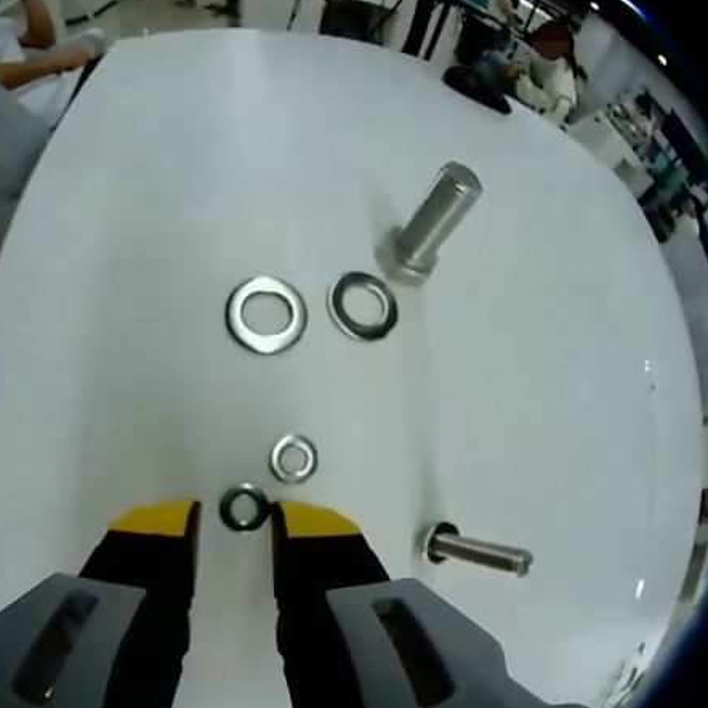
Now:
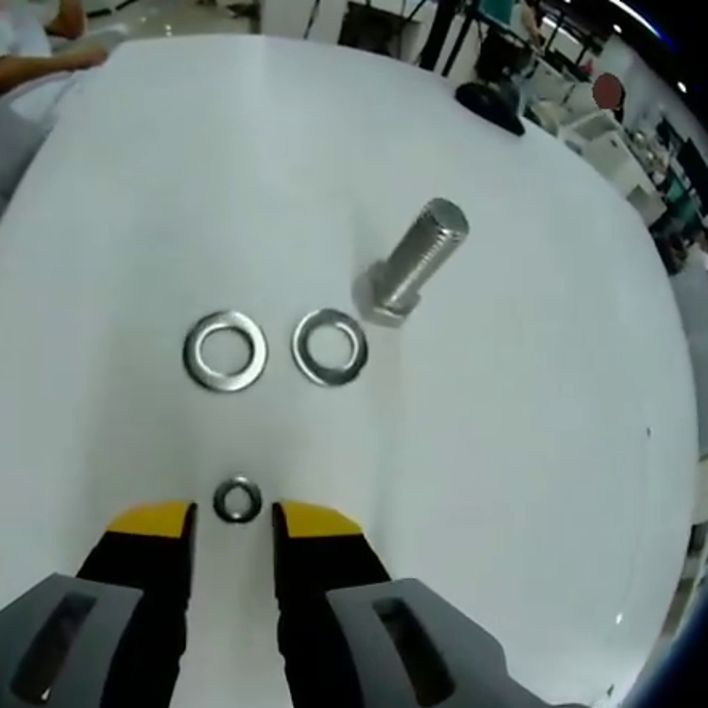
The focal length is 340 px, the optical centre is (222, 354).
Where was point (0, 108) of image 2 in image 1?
[10, 100]
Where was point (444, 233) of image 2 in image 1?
[462, 190]
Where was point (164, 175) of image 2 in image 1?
[180, 157]
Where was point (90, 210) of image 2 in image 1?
[110, 192]
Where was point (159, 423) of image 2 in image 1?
[205, 389]
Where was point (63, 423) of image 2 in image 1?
[101, 399]
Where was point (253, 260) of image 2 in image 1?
[280, 230]
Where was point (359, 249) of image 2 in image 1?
[376, 218]
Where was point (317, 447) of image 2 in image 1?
[362, 401]
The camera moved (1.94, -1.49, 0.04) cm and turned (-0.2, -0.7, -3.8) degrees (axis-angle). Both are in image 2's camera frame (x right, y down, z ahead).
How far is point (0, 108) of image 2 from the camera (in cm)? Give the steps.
Same point in image 1: (10, 100)
Lens distortion: too large to triangulate
Depth by eye ≈ 16.4 cm
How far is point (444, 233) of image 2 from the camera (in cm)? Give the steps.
Same point in image 1: (462, 190)
Lens distortion: too large to triangulate
Depth by eye ≈ 9.1 cm
